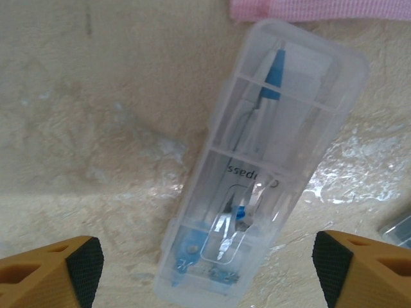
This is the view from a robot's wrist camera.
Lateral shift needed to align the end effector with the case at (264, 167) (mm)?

right 26

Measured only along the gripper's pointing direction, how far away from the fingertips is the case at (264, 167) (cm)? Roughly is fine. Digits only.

3

